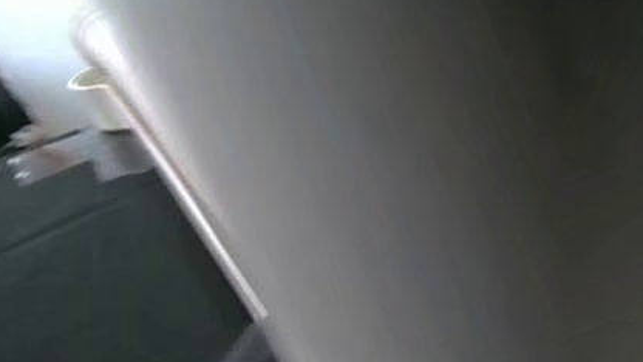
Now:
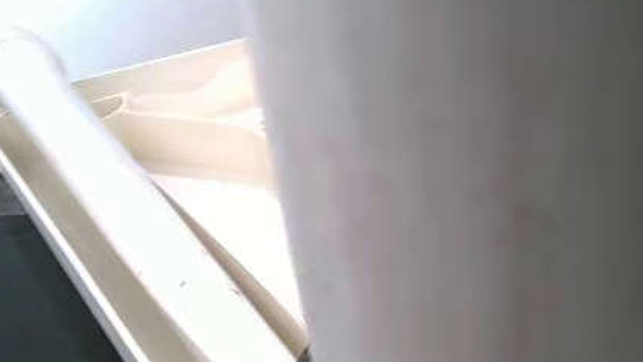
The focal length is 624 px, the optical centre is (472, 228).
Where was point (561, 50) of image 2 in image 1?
out of view
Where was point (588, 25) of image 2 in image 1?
out of view
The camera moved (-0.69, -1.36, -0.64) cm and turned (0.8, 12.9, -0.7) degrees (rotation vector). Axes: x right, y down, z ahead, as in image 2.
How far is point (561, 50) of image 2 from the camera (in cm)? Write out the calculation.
In image 1: out of view, so can't triangulate
Estimated depth ≈ 4.1 cm
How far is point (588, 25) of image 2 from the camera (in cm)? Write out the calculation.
In image 1: out of view, so can't triangulate
Estimated depth ≈ 4.0 cm
